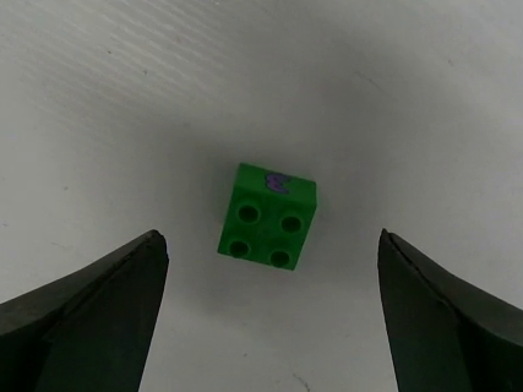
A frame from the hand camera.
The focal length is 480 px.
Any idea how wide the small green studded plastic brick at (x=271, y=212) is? I'd put it at 30 millimeters.
